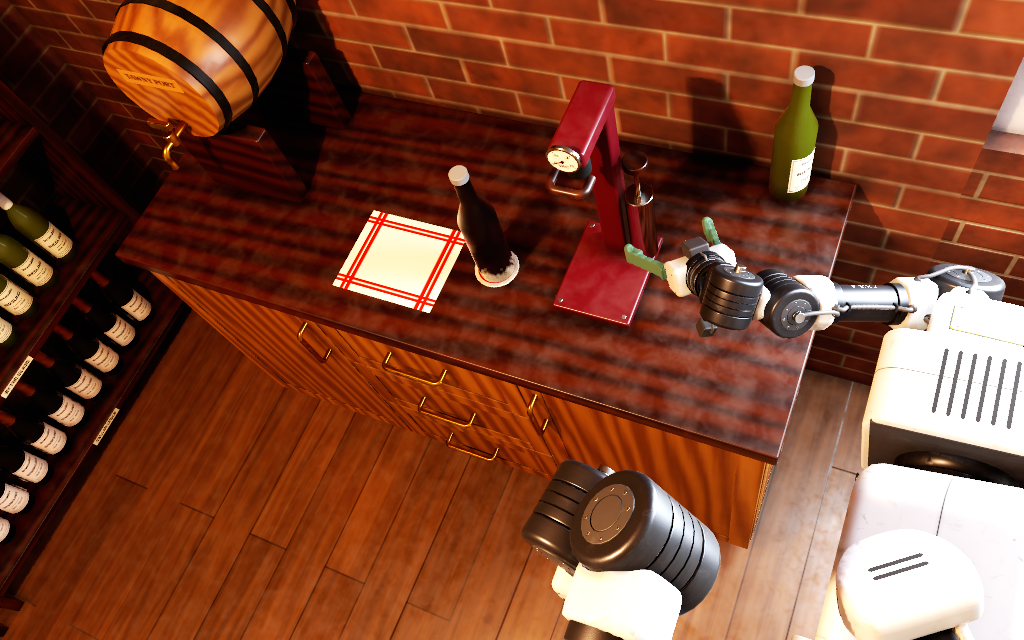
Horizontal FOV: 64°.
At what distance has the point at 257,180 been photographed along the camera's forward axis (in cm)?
184.8

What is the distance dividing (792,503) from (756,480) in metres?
0.713

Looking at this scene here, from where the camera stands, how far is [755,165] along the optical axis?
5.466ft

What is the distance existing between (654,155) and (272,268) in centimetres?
86.6

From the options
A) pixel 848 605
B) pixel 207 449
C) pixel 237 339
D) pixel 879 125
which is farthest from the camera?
pixel 207 449

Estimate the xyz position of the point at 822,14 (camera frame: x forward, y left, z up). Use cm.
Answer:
(129.7, -49.4, 48.6)

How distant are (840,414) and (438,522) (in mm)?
1189

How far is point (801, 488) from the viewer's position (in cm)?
222.2

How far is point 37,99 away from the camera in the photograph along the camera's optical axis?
2.476m

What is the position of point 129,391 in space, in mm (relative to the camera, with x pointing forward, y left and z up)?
(2711, 1272, -238)

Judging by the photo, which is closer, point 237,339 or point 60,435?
point 237,339

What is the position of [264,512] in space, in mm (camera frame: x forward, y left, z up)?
(2517, 764, -594)

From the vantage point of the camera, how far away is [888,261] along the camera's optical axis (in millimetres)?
1783

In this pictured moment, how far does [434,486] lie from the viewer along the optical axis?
2.442 m

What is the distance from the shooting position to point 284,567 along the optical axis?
7.941 ft

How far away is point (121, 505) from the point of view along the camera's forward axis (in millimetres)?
2632

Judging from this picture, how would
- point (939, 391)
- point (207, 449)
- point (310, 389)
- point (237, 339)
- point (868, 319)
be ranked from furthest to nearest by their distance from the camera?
point (207, 449), point (310, 389), point (237, 339), point (868, 319), point (939, 391)

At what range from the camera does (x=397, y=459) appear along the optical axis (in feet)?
8.229

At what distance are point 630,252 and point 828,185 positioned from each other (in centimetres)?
52.2

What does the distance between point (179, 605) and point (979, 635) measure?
2.307 m

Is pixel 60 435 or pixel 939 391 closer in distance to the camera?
pixel 939 391

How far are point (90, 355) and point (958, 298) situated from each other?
2.477 meters

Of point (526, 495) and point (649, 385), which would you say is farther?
point (526, 495)
